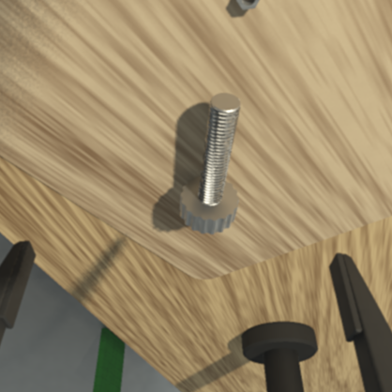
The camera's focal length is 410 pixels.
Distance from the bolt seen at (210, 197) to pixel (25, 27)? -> Estimated: 5.5 inches.
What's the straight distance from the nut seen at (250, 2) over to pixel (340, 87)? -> Around 2.9 inches.
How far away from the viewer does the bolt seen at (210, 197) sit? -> The camera is 10.2 inches from the bolt seen at (210, 197).
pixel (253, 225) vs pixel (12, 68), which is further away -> That's pixel (253, 225).
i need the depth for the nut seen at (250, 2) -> Depth: 7.3 inches.
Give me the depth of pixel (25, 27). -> It's 7.7 inches away.
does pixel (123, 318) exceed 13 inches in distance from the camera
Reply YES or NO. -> YES
